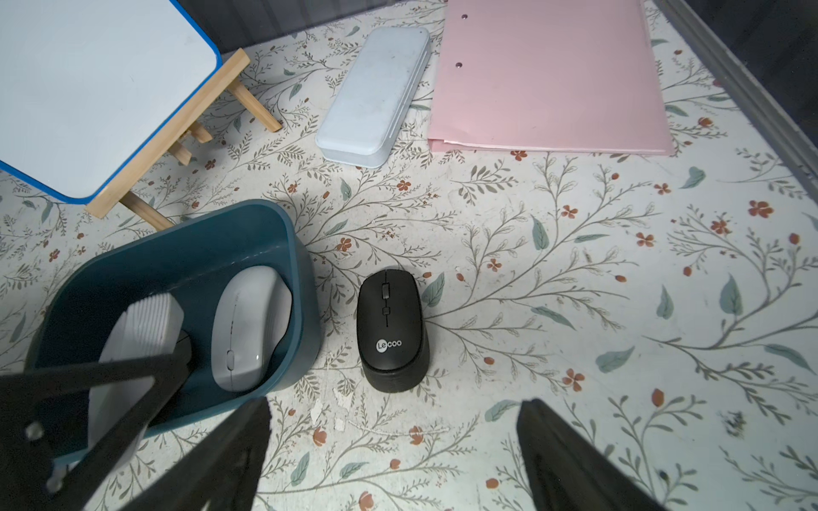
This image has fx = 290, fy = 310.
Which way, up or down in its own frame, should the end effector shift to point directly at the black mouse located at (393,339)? down
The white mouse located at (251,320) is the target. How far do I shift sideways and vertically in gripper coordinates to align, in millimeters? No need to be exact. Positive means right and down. -132, 81
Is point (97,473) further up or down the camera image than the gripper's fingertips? Down.
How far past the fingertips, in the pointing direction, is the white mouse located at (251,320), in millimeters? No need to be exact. 142
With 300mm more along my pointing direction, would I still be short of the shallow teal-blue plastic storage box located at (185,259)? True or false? False.
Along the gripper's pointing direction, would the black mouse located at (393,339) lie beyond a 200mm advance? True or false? False.
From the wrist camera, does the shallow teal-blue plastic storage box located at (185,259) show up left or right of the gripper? left
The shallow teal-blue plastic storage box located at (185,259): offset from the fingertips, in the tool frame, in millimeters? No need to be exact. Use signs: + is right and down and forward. -226, 57, 204
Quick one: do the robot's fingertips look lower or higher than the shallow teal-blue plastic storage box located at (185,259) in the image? Lower.
